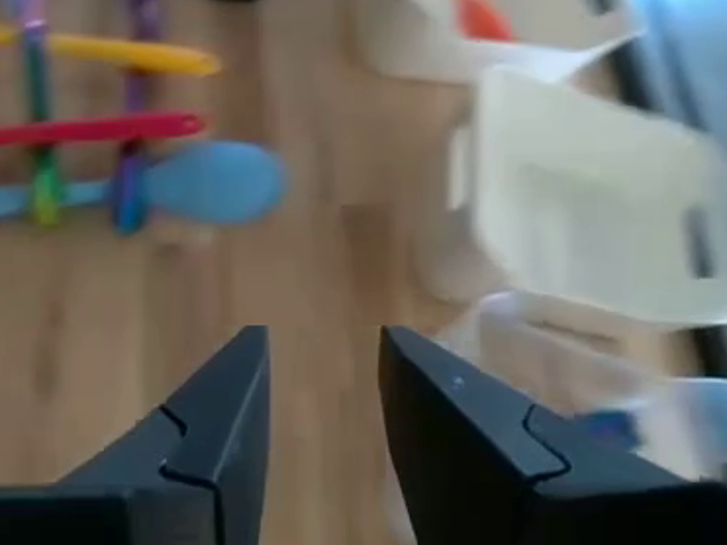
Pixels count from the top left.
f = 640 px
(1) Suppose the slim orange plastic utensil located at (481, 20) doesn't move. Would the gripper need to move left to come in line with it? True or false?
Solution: false
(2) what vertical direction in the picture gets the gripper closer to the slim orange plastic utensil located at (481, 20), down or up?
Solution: up
